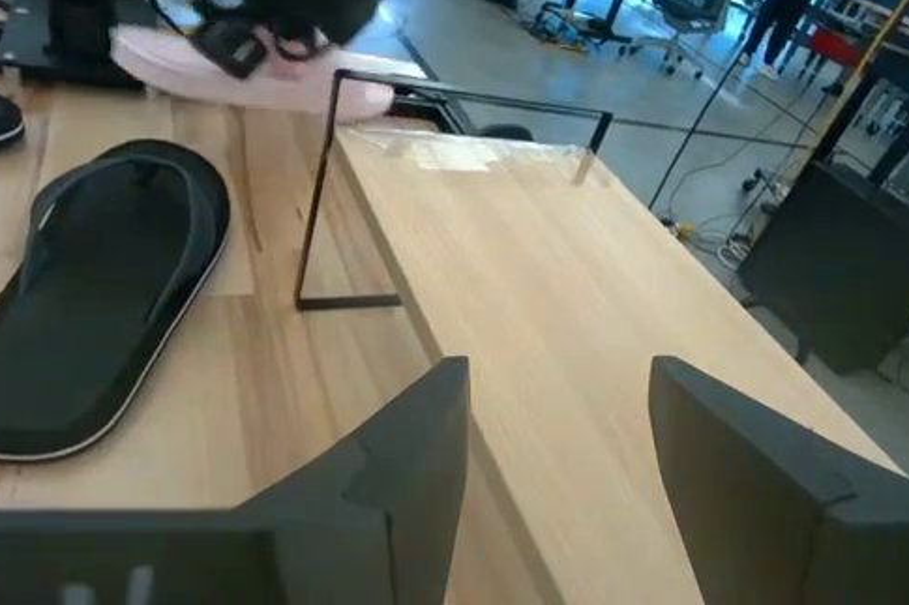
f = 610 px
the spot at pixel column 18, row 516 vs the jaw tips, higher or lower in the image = lower
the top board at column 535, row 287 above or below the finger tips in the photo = above
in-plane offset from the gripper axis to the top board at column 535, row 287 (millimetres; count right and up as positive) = 1, -59
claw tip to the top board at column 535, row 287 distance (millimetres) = 199
